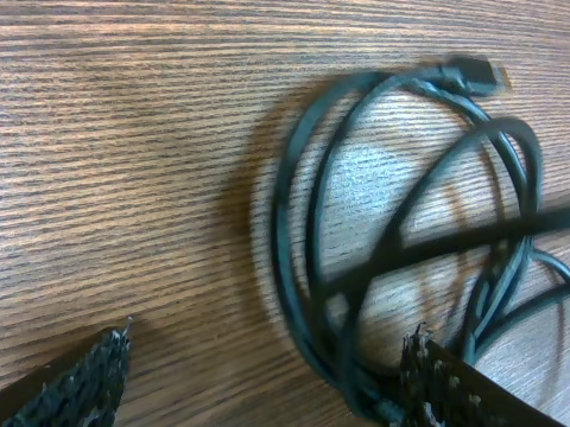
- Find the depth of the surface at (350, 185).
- 133 mm
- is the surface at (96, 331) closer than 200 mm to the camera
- yes
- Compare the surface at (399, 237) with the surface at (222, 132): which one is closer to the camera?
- the surface at (222, 132)
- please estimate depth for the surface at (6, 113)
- 81 mm
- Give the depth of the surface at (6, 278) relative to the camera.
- 84 mm
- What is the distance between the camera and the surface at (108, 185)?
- 93 mm
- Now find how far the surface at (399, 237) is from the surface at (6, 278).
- 124 mm
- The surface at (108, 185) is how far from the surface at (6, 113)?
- 26 mm
